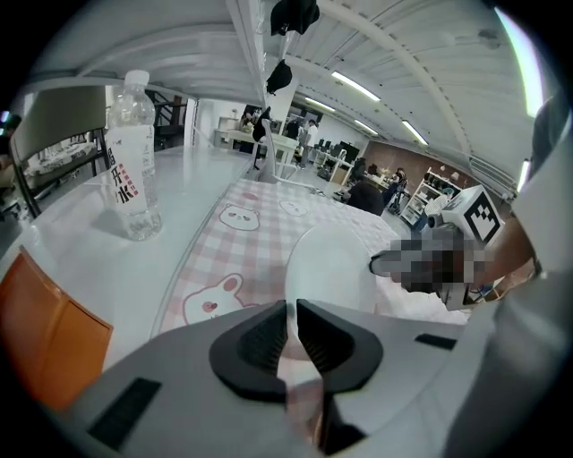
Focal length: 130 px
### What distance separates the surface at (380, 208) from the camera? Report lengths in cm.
approximately 189.1 centimetres

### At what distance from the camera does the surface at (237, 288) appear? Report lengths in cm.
approximately 15.4 centimetres

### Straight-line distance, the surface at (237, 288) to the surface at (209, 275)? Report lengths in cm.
approximately 3.9 centimetres

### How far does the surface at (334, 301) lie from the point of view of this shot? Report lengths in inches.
approximately 5.3 inches

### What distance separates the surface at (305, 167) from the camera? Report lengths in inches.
approximately 177.6 inches

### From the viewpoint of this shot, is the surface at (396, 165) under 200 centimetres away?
no

